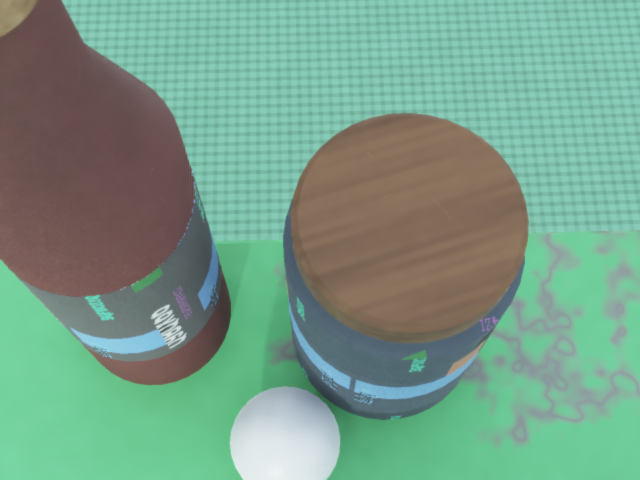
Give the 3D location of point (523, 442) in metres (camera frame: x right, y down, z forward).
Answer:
(0.078, 0.078, 0.349)

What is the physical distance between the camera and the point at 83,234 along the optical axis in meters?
0.220

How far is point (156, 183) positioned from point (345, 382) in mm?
109

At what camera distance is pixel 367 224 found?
250 millimetres

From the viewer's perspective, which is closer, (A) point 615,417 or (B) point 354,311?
(B) point 354,311

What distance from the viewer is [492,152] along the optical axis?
25.8 cm

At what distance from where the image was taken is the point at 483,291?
243mm

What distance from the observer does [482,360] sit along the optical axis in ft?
1.182

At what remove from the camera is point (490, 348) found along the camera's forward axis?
362 mm

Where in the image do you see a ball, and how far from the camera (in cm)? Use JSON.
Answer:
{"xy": [285, 437], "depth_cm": 31.0}

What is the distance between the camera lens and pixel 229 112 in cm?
129.7

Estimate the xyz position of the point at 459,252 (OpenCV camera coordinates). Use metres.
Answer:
(0.038, 0.003, 0.247)

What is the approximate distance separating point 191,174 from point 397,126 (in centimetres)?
6.0

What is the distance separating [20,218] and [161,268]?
0.163 ft

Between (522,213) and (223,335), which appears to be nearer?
(522,213)

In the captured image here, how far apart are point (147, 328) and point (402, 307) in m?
0.090

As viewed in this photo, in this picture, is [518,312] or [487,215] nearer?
[487,215]

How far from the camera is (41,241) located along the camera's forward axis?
0.220 m
